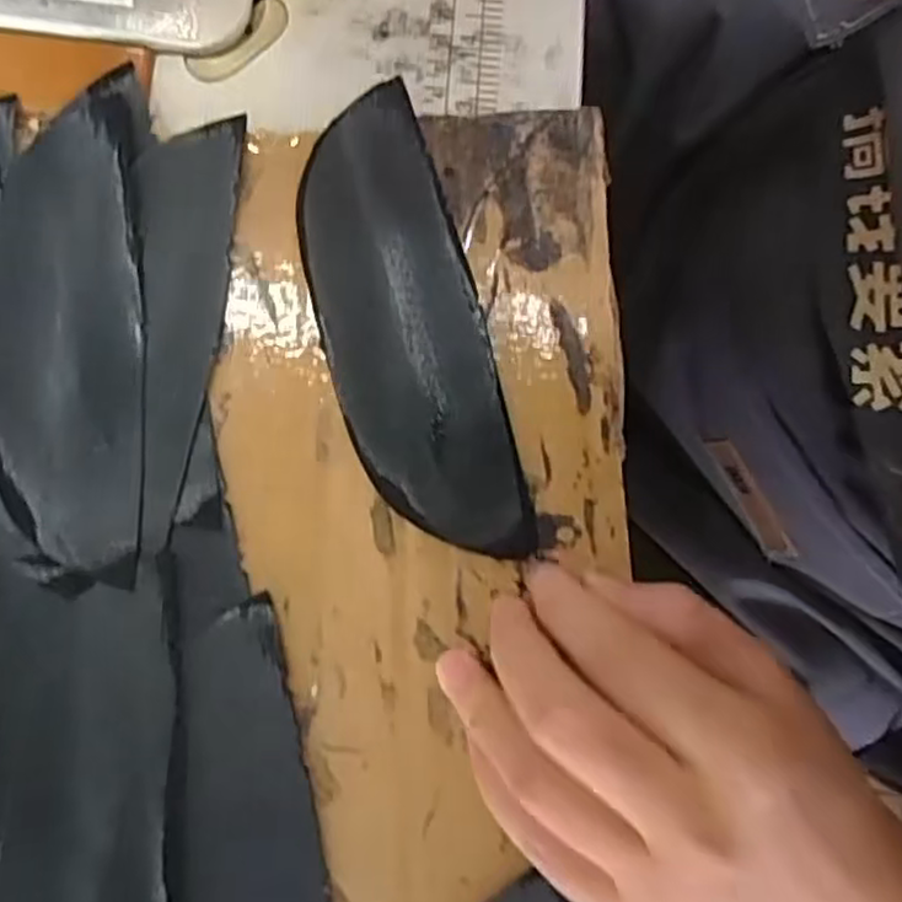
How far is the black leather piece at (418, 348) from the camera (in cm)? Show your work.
Opposite edges: (369, 88), (496, 559)
Actual size ≈ 15.4 cm
Size in the image = √((496 - 369)² + (559 - 88)²) = 488 px
Focal length ≈ 830 px
Depth = focal length × actual size / size in the image = 830 × 15.4 / 488 = 26.2 cm
